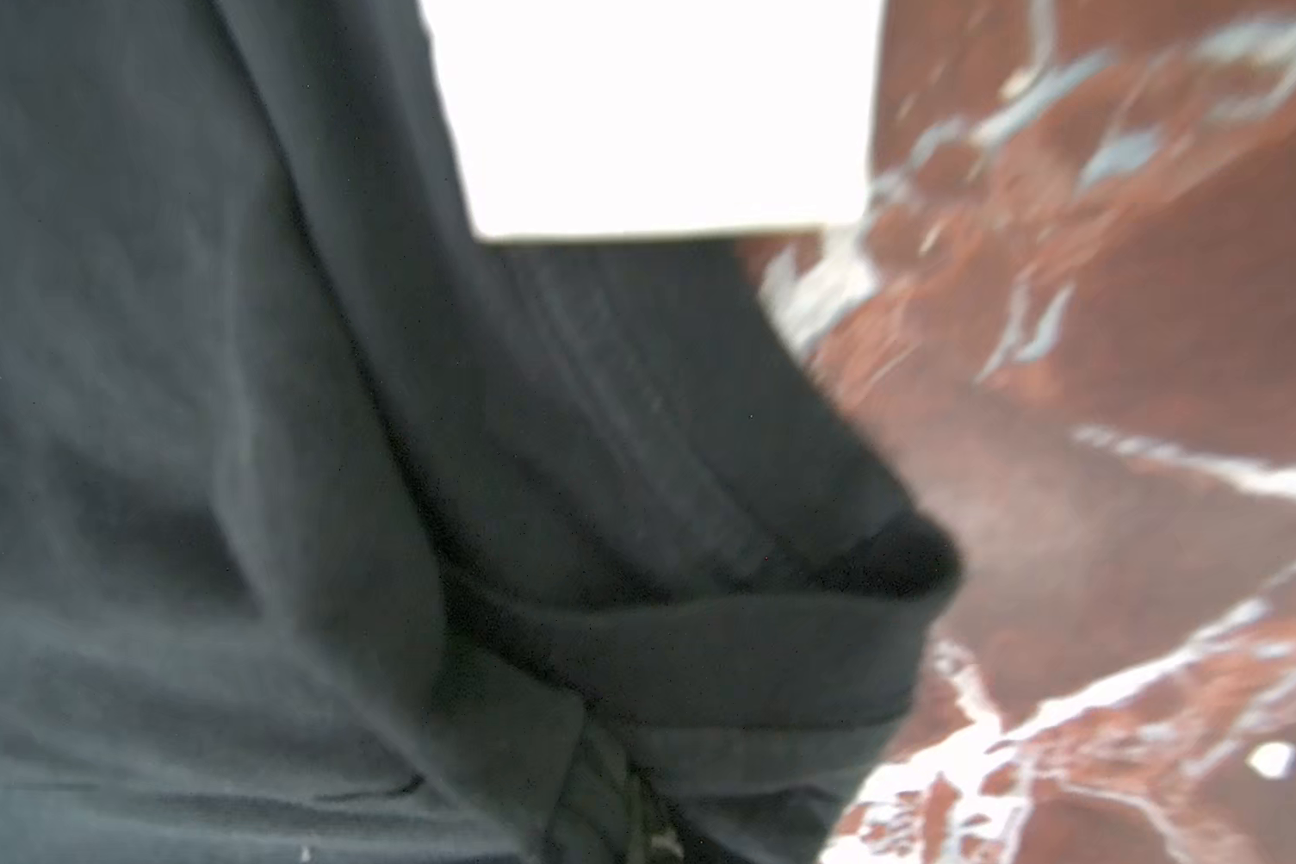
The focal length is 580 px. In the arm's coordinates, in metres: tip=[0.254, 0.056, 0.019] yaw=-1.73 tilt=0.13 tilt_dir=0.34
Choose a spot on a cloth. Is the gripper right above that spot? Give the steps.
Cloth: at (109, 491)
Going straight down, the gripper lands at: (597, 805)
Error right in the image ≈ -0.070 m
Error up in the image ≈ 0.050 m
Image right, in the arm's axes = (cos(yaw), sin(yaw)) = (cos(-1.73), sin(-1.73)) = (-0.159, -0.987)
Image up, in the arm's axes = (-sin(yaw), cos(yaw)) = (0.987, -0.159)
Move = error right × image right + error up × image up = -0.070 × (-0.159, -0.987) + 0.050 × (0.987, -0.159) = (0.060, 0.061) m
Goal = tip + move = (0.254, 0.056) + (0.060, 0.061) = (0.314, 0.117) m
Distance to move = √(0.060² + 0.061²) = 0.086 m
Lined up (within 0.02 m)? 0.086 ≥ 0.02, so no
